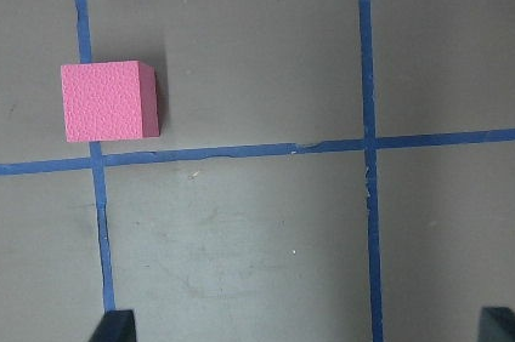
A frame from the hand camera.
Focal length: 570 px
Q1. What lateral offset separates the block @ x=108, y=97 from the gripper's fingertips? A rough figure will do. Spell it out.
A1. One hundred thirty-seven millimetres to the left.

Q2. Could you estimate how far the block @ x=108, y=97 is from the camera? A rough figure will do. Spell it out.
A2. Four hundred thirty millimetres.

Q3. To center the gripper's aim on the block @ x=108, y=97, which vertical direction in the camera picture?
A3. Up.

